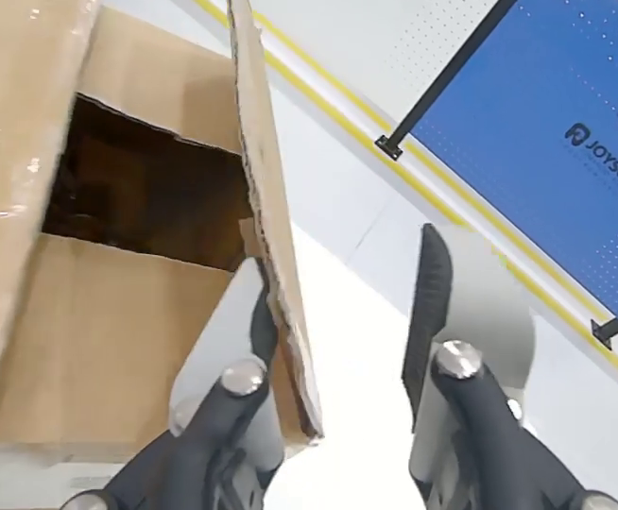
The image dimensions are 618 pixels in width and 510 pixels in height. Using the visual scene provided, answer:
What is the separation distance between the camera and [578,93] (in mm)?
1786

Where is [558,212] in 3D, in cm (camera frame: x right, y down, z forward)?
(116.8, -17.6, 204.6)

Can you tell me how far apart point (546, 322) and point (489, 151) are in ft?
2.743

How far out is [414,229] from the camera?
1.903 metres

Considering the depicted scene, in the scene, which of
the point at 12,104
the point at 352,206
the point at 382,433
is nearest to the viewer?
the point at 12,104

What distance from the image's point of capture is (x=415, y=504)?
0.405 metres

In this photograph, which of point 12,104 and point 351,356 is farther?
point 351,356

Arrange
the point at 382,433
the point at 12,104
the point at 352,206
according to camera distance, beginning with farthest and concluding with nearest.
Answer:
the point at 352,206 > the point at 382,433 > the point at 12,104

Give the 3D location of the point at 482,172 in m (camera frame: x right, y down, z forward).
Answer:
(0.816, -0.368, 2.119)

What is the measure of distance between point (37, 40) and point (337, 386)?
349 millimetres

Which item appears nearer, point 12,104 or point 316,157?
point 12,104

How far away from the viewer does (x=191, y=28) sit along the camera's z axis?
1852 mm

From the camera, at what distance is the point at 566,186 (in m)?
1.980

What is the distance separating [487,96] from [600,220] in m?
0.785

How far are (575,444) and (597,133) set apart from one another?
1275mm

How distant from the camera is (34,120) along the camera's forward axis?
0.232 meters

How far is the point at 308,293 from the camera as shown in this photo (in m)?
0.487

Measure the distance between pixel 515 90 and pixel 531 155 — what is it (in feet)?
1.008

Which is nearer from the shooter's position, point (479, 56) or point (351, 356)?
point (351, 356)

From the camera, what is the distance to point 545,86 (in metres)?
1.828

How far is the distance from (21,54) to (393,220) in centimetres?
168.7

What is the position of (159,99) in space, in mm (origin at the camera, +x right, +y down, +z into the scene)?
(-97, -96, 302)

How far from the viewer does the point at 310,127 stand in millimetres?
1951
